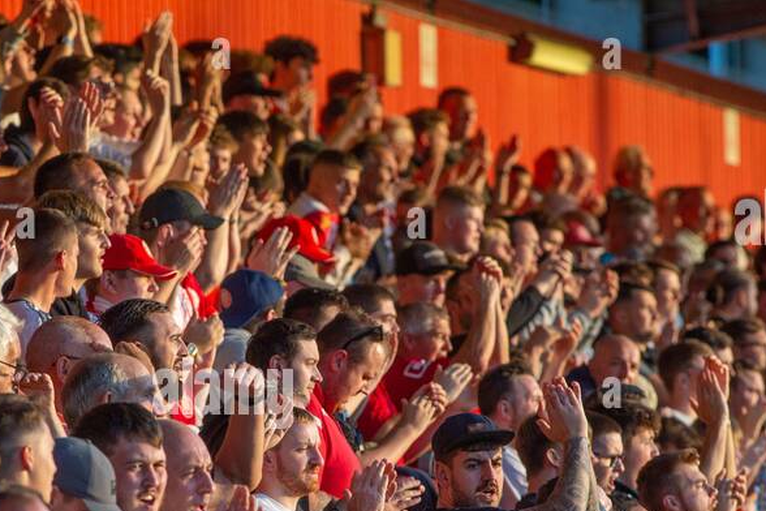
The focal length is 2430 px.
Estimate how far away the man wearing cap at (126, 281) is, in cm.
780.9
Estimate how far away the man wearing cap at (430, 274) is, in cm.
982.8
